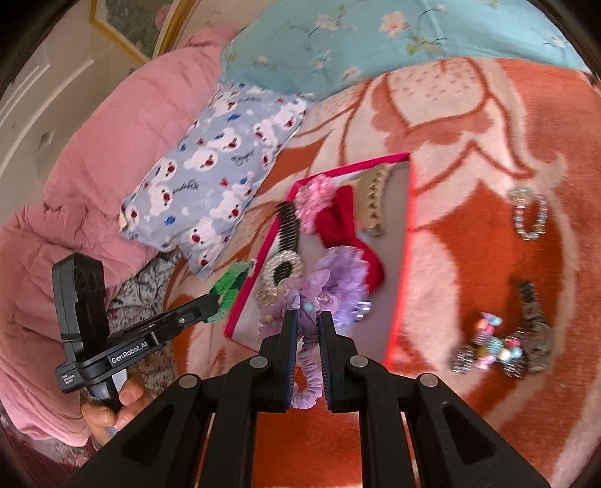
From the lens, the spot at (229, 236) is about 507 millimetres away.
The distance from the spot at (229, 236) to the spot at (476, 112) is 552 millimetres.
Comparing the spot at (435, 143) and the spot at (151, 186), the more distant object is the spot at (151, 186).
